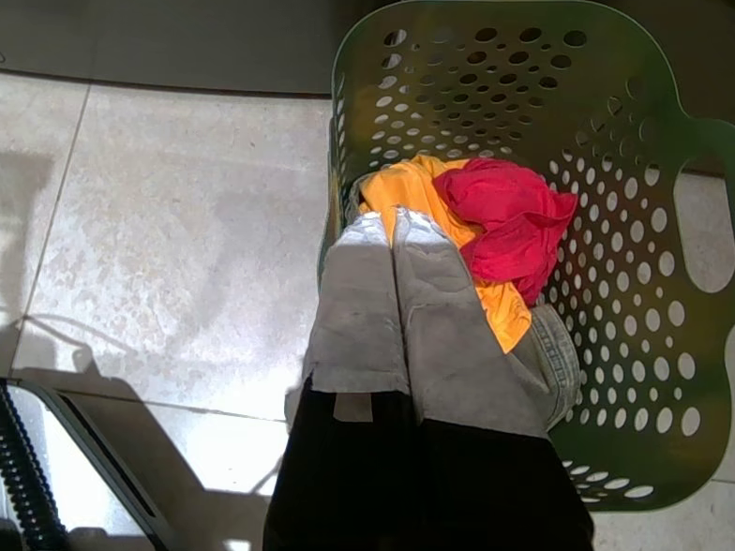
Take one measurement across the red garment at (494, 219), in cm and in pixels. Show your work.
Real span ~ 13.4 cm
Edges: (436, 189), (556, 251)
Span in pixels = sqrt((556 - 436)**2 + (251 - 189)**2) = 135 px
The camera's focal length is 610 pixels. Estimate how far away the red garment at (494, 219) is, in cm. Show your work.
Distance = focal length * real span / span in pixels = 610 * 13.4 / 135 = 60.5 cm
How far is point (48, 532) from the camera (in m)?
0.39
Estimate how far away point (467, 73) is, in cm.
55.7
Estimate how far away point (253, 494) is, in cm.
64.2
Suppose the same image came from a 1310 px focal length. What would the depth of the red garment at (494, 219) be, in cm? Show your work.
Distance = focal length * real span / span in pixels = 1310 * 13.4 / 135 = 130.0 cm
